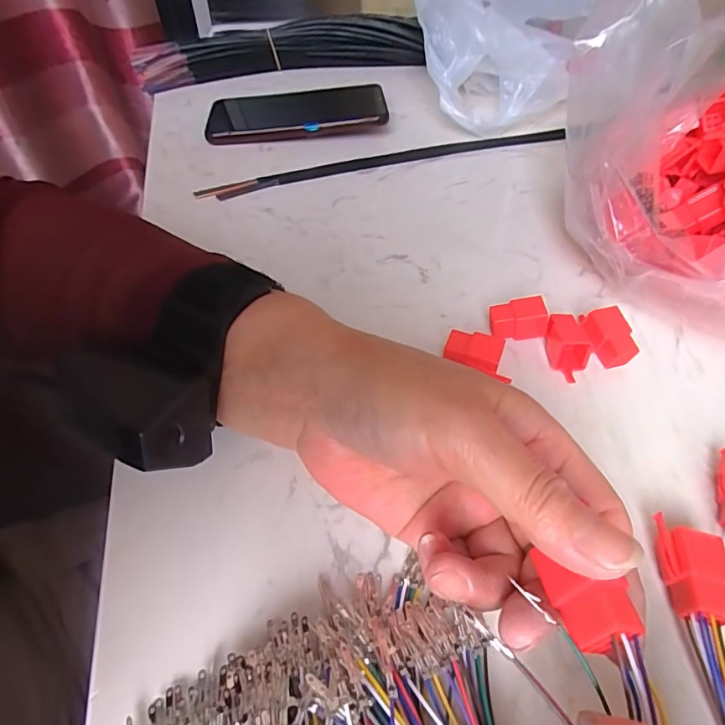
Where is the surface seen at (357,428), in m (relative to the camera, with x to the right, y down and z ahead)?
(-0.001, 0.022, 0.155)

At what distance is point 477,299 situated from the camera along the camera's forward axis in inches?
11.56

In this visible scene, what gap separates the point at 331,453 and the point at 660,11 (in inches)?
13.85

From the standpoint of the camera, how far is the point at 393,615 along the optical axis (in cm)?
17.4

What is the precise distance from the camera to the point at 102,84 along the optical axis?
731mm

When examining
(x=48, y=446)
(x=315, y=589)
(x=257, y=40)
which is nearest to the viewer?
(x=315, y=589)

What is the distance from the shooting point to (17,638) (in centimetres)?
32.3

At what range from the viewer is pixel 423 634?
0.170 metres

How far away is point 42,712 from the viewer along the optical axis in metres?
0.298

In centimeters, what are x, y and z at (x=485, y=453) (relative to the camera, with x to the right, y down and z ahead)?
(3.6, 2.7, 13.7)

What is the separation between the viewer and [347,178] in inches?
14.96

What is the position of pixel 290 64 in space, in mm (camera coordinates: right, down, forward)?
(-77, -323, 505)

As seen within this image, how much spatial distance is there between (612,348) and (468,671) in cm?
17.2

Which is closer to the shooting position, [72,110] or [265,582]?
[265,582]

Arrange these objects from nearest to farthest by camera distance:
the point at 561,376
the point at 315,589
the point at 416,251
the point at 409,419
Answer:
the point at 409,419
the point at 315,589
the point at 561,376
the point at 416,251

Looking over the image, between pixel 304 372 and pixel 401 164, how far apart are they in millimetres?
287

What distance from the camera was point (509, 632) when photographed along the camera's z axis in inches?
5.28

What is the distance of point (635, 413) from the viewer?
0.781 ft

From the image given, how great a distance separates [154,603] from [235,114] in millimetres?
420

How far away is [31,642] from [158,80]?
490mm

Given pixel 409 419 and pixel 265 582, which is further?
pixel 265 582

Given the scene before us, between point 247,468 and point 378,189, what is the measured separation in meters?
0.249

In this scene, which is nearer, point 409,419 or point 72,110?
point 409,419
